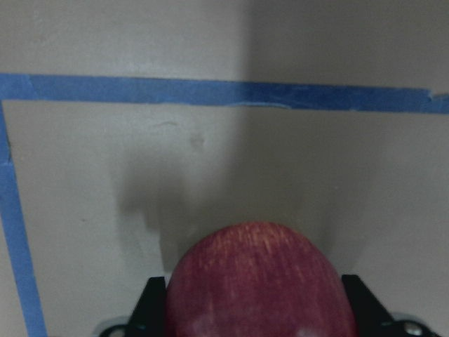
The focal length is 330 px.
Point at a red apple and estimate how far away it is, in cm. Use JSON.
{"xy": [255, 280], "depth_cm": 12.3}
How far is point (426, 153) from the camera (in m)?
0.147
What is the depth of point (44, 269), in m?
0.162
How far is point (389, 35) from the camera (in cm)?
12.8
